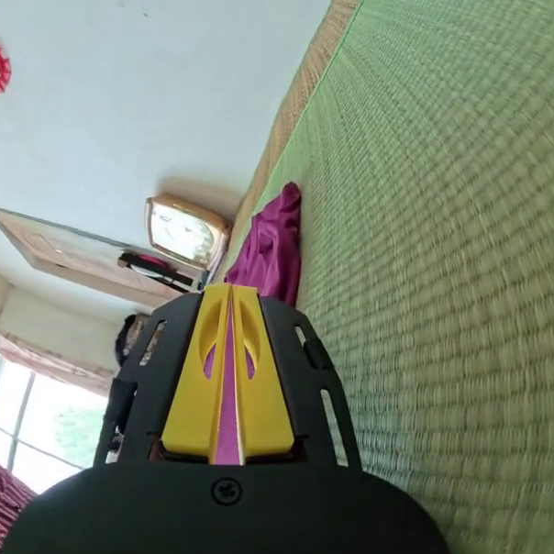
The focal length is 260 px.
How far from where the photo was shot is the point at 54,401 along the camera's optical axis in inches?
88.90

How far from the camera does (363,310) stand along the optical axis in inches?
6.00

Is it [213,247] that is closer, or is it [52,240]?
[213,247]

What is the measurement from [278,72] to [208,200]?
0.566 metres

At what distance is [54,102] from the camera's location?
54.8 cm

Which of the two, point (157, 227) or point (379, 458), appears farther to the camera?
point (157, 227)

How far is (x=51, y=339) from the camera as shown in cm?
233.4

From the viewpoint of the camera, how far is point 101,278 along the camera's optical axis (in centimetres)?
196.7

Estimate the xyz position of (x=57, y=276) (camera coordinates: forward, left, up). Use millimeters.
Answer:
(1852, 2086, 38)

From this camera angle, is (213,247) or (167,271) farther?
(167,271)

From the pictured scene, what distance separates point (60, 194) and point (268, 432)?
147.7 cm

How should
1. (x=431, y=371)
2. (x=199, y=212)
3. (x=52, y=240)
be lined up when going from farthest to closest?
(x=52, y=240)
(x=199, y=212)
(x=431, y=371)

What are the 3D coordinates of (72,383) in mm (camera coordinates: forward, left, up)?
(2257, 2435, -1296)

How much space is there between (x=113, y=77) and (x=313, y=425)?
0.935 meters

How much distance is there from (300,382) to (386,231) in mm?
118

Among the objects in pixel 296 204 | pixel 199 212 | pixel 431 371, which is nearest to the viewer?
pixel 431 371

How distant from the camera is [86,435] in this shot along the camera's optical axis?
7.518ft

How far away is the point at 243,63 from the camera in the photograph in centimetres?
54.0

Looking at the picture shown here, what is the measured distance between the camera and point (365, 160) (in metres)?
0.197

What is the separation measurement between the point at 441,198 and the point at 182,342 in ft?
0.442

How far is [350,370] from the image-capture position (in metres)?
0.143

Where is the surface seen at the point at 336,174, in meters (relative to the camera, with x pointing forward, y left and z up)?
(0.247, -0.062, 0.102)

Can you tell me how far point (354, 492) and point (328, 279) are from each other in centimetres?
16.9
